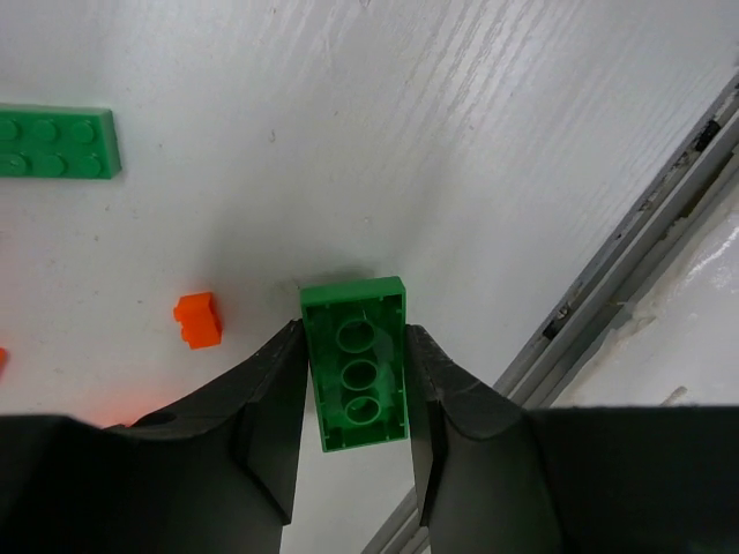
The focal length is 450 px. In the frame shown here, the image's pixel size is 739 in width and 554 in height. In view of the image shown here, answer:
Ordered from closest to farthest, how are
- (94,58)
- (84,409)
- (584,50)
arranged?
(94,58), (584,50), (84,409)

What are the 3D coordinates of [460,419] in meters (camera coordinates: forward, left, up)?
(0.070, -0.014, -0.021)

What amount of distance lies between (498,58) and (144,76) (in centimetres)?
9.4

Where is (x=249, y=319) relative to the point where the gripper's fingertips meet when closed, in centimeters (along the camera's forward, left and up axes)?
(0.1, 3.5, 0.4)

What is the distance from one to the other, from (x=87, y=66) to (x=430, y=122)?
0.089 m

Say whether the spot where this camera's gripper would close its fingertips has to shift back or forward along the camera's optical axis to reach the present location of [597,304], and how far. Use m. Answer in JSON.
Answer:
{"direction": "forward", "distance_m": 0.032}

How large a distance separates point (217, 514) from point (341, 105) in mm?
102

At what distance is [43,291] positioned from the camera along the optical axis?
13.2 cm

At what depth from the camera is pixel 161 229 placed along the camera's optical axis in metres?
0.131

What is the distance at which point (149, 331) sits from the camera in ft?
0.479

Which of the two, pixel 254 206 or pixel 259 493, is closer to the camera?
pixel 259 493

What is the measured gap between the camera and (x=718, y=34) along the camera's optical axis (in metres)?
0.135

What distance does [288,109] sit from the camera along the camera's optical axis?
0.399ft

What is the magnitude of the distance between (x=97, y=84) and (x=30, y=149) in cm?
2.2

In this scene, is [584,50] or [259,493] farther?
[584,50]

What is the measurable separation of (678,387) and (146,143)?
0.237 meters

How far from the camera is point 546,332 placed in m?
0.185

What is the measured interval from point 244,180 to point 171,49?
0.119ft

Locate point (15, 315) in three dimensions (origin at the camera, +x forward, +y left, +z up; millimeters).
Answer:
(134, 108, -10)

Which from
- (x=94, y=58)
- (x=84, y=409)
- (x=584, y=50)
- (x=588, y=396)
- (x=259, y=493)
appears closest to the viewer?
(x=259, y=493)

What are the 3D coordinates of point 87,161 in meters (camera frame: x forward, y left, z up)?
(0.108, 0.069, 0.030)

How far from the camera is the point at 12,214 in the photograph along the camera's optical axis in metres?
0.121

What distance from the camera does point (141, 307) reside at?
141 mm

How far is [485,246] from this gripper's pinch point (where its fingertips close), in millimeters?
53

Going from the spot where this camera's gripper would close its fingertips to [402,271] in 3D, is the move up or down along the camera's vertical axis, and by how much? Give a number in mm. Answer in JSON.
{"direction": "up", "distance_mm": 20}

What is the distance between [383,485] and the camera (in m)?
0.207

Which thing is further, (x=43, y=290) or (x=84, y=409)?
(x=84, y=409)
